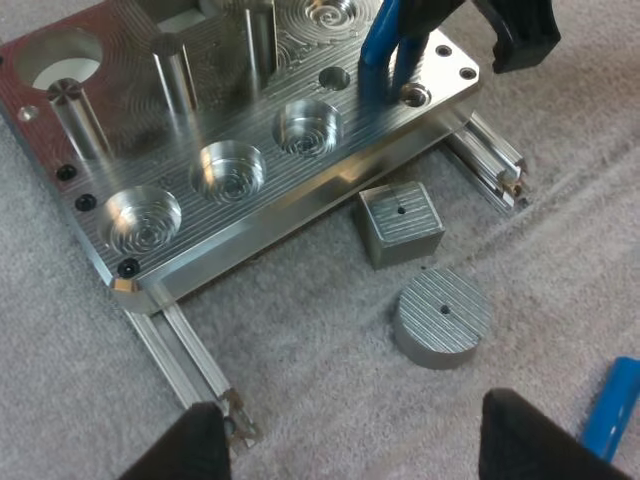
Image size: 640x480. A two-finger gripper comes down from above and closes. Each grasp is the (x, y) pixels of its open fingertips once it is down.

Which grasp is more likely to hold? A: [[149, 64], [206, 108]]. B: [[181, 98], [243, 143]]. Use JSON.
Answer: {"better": "A", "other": "finger_hits_object"}

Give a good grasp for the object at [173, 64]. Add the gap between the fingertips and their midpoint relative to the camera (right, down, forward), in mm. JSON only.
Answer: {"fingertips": [[142, 93], [213, 79]], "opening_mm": 38, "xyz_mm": [-84, -90, 333]}

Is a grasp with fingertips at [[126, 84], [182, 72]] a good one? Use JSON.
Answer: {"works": false, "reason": "misses"}

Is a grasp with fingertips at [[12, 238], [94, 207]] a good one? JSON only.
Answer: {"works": false, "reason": "misses"}

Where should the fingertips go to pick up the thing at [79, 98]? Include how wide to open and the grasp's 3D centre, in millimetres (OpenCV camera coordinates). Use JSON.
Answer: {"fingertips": [[47, 146], [120, 116]], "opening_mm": 39, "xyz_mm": [-128, -62, 316]}

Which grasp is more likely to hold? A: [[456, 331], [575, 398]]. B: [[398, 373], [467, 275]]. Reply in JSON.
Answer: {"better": "B", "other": "finger_hits_object"}

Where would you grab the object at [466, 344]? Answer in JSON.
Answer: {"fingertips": [[381, 295], [494, 356]]}

